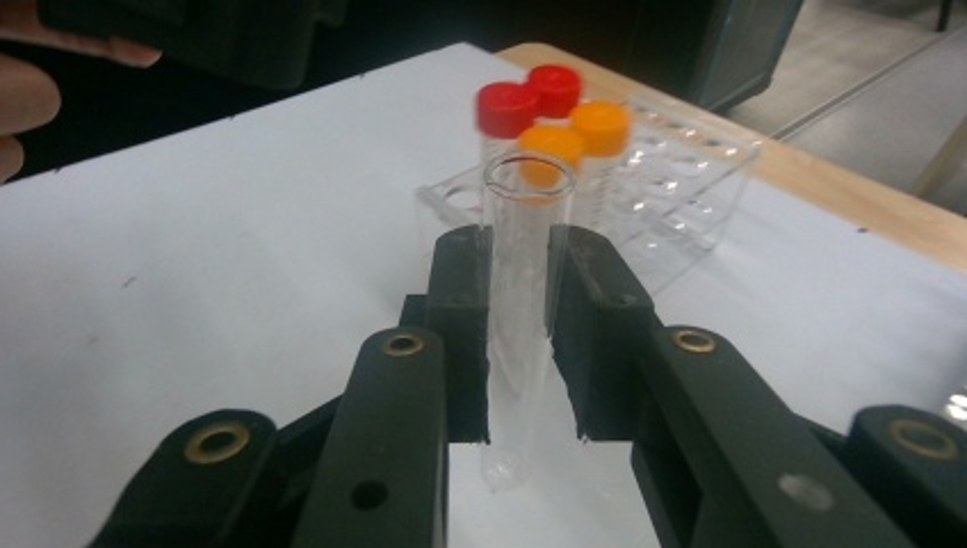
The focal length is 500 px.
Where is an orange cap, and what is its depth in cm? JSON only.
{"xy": [598, 117], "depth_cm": 16.6}
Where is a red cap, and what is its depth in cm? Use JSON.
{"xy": [505, 97], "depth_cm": 16.3}
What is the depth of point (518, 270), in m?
0.08
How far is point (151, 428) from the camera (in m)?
0.22
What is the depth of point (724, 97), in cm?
162.2
